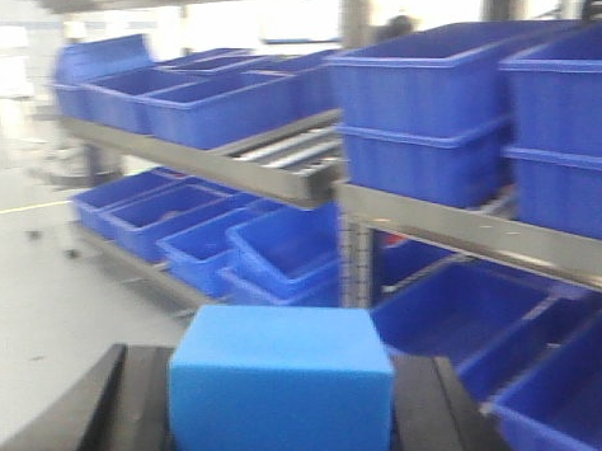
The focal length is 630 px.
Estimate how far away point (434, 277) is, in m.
1.757
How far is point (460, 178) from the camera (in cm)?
123.9
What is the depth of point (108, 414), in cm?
9.5
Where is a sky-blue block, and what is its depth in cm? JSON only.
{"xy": [281, 390], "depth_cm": 9.0}
